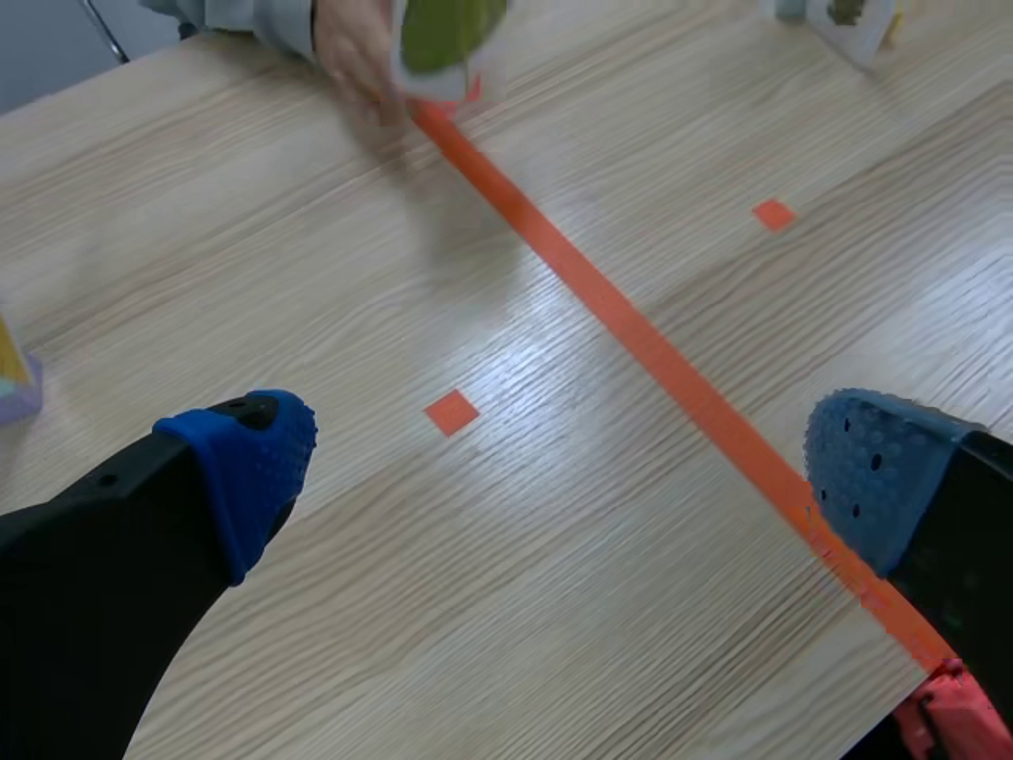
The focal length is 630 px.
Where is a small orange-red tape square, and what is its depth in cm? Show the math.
Position in the image: (451, 412)
Edge pixels: (436, 424), (468, 401)
Apparent span = √((468 − 436)² + (424 − 401)²) = 39 px
Physical span ≈ 1.9 cm
Depth = focal length × physical span ÷ apparent span = 630 × 1.9 ÷ 39 = 30.7 cm
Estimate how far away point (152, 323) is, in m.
0.34
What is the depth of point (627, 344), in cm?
31.6
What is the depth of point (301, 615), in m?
0.27
